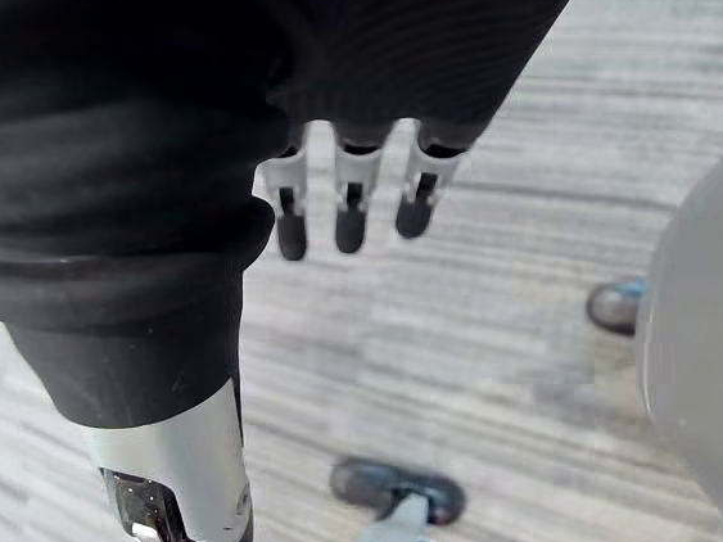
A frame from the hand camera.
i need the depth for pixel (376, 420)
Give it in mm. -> About 567 millimetres.
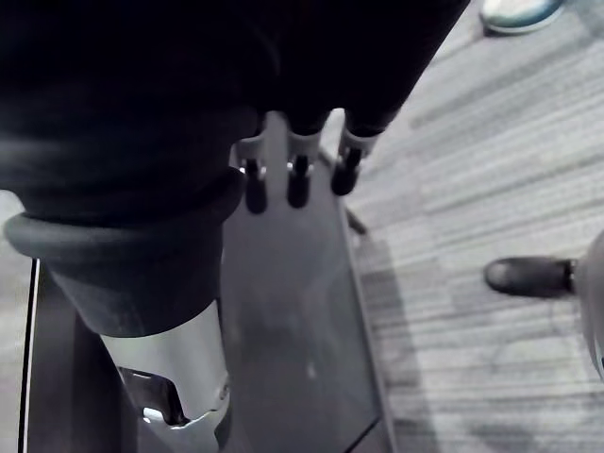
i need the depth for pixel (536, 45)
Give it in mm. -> About 555 millimetres.
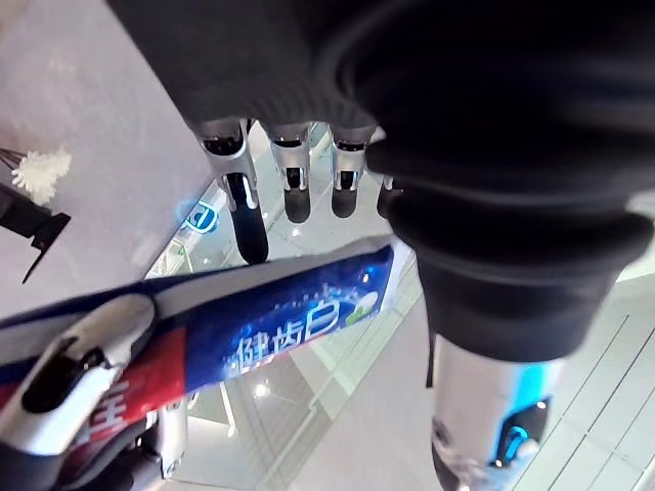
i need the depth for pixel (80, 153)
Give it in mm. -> About 426 millimetres.
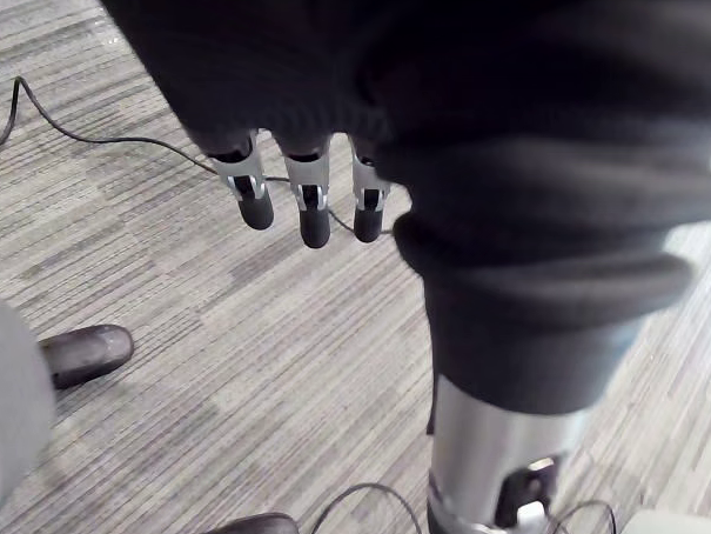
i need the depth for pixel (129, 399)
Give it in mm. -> About 493 millimetres.
